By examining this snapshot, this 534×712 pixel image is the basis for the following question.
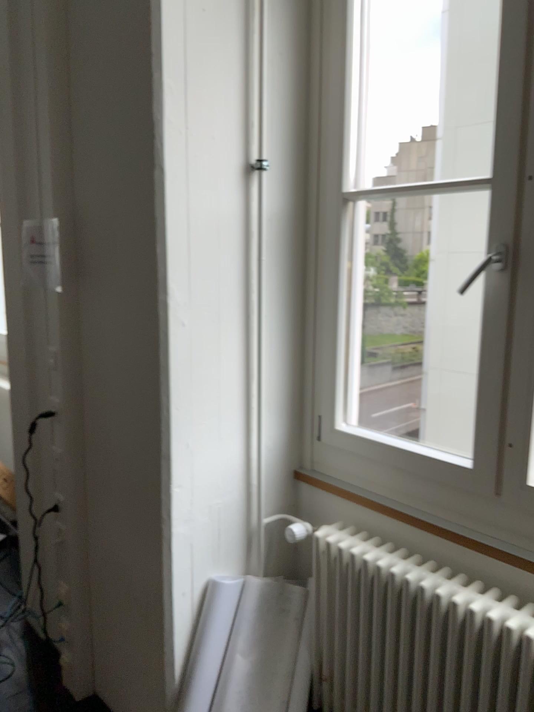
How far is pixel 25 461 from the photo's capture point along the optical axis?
2.63 meters

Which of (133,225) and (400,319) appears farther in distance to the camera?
(400,319)

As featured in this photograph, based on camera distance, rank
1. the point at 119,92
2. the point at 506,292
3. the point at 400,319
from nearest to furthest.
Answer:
the point at 506,292 < the point at 119,92 < the point at 400,319

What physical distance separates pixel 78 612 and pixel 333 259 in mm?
1637

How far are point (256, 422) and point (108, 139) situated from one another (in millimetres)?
973

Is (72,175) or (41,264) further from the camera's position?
(41,264)

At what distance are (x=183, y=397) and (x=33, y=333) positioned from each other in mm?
1030

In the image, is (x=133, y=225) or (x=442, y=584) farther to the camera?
(x=133, y=225)

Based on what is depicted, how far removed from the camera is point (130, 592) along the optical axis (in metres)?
1.97

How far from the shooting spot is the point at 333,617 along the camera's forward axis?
5.98ft

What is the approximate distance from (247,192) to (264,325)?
1.31 feet

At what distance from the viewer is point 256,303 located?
1805 millimetres

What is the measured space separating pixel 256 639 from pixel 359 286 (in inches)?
46.3

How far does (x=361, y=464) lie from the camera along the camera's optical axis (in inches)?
74.1

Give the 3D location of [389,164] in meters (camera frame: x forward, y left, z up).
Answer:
(2.12, -0.44, 0.65)

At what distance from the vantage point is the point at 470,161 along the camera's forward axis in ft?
5.79

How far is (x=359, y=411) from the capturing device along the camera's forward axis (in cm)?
215

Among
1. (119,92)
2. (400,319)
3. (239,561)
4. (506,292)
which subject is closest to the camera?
(506,292)

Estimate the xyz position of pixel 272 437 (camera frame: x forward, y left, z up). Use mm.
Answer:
(1923, -21, -284)

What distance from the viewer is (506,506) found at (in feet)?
5.04

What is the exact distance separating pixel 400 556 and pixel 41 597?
5.59 feet

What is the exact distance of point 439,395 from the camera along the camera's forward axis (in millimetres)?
3432

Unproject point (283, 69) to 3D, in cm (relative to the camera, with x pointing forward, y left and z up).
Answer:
(176, -5, 82)
